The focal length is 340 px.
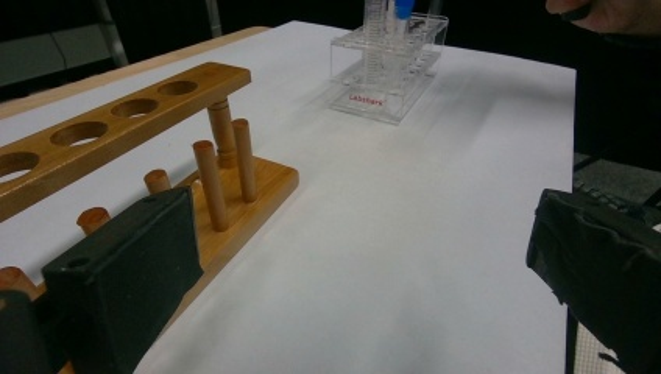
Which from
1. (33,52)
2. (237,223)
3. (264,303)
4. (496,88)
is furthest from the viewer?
(33,52)

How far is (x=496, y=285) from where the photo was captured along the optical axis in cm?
19.4

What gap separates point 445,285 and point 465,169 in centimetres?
12.6

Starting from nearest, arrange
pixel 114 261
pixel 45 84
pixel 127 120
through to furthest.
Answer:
pixel 114 261 < pixel 127 120 < pixel 45 84

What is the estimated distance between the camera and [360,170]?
11.07 inches

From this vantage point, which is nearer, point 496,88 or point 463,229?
point 463,229

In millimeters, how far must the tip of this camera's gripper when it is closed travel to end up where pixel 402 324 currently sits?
92

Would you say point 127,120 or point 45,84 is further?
point 45,84

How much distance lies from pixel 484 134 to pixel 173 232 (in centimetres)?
32.4

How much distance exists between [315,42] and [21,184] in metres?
0.511

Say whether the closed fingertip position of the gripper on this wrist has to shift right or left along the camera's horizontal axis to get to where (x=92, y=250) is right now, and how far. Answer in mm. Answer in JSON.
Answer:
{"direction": "left", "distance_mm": 50}

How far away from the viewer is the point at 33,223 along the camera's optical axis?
22.5 cm

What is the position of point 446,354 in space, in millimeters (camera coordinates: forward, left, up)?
(163, -56, -81)

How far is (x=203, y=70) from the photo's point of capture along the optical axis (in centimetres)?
21.5

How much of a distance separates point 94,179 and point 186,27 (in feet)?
8.125

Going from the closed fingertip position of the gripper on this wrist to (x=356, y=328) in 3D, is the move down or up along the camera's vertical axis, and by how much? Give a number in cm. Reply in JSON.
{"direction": "down", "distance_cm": 6.4}

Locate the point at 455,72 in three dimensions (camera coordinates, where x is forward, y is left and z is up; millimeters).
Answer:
(468, -174, 160)

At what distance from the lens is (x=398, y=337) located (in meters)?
0.169

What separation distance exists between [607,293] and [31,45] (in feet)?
6.352

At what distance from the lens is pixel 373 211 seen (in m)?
0.242

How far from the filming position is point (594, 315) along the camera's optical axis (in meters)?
0.069

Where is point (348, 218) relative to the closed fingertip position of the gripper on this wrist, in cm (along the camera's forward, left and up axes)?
(12.2, -0.3, -1.4)

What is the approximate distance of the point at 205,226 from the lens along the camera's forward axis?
205 mm

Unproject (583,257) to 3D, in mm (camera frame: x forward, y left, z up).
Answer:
(70, -53, -15)

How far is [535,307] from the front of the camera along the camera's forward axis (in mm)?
183

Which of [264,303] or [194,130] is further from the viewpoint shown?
[194,130]

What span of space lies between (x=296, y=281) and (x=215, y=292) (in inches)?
1.77
